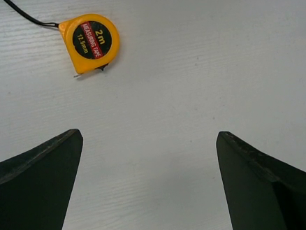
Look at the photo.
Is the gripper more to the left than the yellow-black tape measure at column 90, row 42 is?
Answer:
No
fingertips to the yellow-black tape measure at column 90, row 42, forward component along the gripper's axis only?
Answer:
About 147 mm
